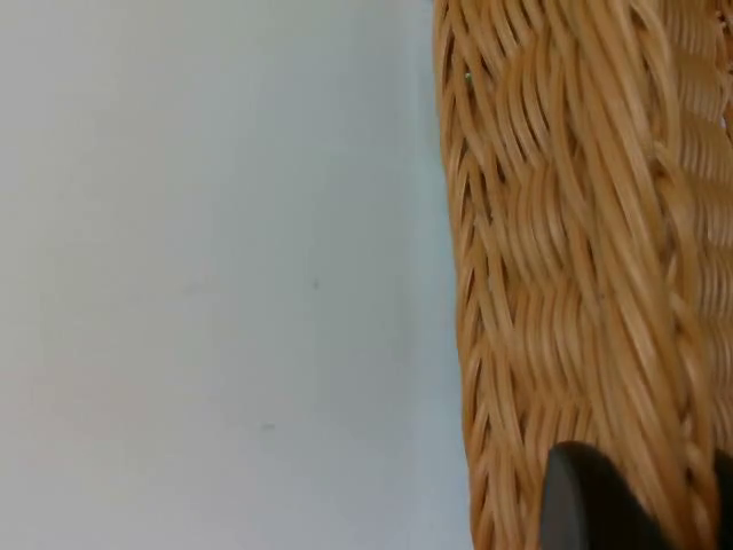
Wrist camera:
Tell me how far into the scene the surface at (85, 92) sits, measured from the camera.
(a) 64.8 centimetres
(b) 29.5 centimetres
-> (b) 29.5 centimetres
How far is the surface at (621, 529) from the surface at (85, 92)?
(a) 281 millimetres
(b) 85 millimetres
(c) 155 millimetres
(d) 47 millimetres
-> (a) 281 millimetres
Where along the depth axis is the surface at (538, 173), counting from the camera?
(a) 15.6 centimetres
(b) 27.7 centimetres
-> (a) 15.6 centimetres
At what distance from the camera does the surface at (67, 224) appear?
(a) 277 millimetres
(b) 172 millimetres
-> (a) 277 millimetres
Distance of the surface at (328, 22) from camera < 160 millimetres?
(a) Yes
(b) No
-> (b) No
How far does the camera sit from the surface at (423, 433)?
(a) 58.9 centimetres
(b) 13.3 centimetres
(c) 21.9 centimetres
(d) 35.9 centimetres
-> (d) 35.9 centimetres
